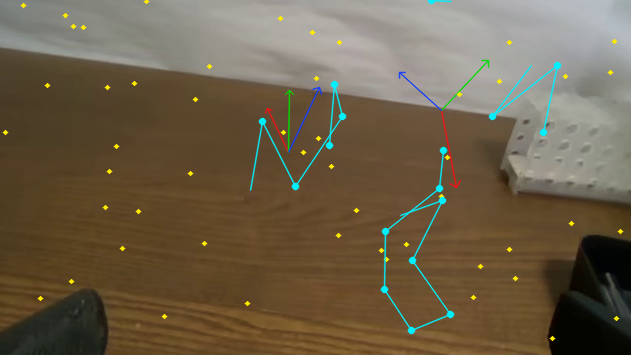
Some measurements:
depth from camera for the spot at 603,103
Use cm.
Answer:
Approx. 45.3 cm
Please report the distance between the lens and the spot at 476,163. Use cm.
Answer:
Approx. 51.5 cm
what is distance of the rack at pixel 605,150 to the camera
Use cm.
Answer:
Approx. 44.6 cm
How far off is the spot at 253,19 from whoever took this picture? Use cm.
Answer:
Approx. 59.3 cm
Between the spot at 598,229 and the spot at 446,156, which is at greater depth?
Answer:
The spot at 446,156
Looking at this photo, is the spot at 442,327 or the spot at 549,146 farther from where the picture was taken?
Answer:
The spot at 549,146
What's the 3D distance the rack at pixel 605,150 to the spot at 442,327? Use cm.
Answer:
Approx. 27.0 cm
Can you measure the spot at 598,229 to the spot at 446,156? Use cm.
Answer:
Approx. 16.7 cm
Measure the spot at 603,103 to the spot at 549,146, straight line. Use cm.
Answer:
Approx. 7.3 cm
